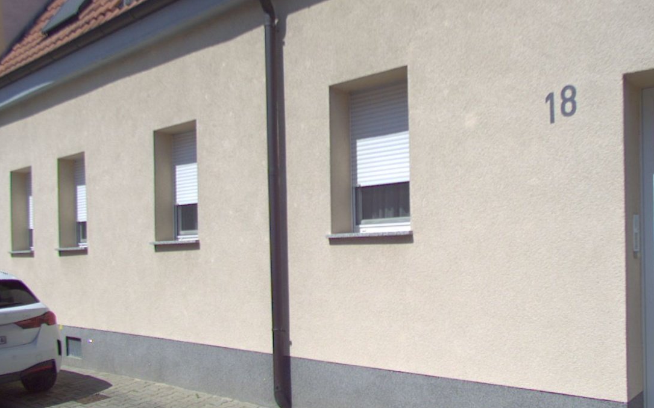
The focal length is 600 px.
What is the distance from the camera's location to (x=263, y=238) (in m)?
5.72

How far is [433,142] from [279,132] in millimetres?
1653

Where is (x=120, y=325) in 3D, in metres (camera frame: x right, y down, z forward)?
(-2.55, 1.46, 7.41)

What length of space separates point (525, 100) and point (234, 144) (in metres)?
3.02

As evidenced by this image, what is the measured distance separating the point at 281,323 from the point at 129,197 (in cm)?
300

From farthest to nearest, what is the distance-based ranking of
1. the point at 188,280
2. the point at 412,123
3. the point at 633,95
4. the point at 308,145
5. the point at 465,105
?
the point at 188,280, the point at 308,145, the point at 412,123, the point at 465,105, the point at 633,95

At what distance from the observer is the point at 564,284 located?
378 cm

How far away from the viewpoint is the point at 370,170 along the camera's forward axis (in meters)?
5.30

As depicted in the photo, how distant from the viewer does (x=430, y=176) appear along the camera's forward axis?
451cm

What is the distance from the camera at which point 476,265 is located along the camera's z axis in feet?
13.9

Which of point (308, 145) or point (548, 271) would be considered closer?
point (548, 271)

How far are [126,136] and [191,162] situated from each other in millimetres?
1018

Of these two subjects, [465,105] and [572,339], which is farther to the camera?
[465,105]

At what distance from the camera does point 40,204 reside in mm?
9089

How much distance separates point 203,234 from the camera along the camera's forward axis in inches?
250

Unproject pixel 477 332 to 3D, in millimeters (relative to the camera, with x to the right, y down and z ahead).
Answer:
(1064, 885, 4177)

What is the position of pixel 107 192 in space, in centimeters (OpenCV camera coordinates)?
(-277, -13, 774)

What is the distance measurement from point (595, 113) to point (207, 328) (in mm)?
4269

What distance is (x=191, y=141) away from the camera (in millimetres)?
7097

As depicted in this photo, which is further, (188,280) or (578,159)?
(188,280)

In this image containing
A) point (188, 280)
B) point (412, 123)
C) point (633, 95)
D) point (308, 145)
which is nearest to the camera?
point (633, 95)

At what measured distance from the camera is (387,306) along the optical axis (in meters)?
4.70

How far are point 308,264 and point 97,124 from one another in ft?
13.6
